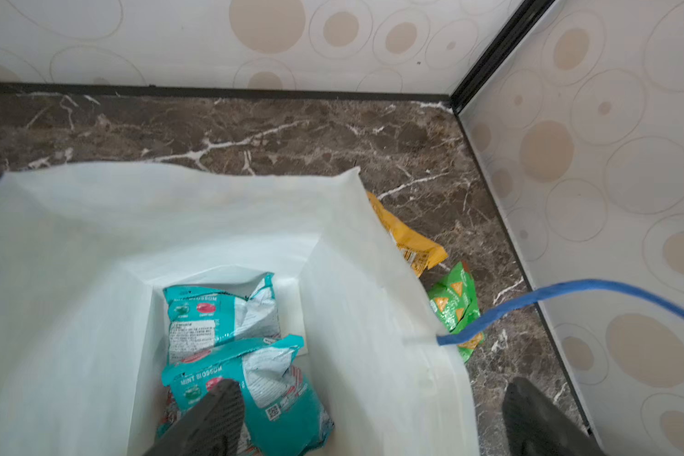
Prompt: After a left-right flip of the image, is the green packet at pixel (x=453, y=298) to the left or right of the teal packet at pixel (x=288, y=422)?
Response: left

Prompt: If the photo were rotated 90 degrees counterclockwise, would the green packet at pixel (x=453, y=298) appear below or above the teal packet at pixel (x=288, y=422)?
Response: above

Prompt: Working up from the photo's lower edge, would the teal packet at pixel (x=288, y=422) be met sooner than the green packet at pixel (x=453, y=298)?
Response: yes

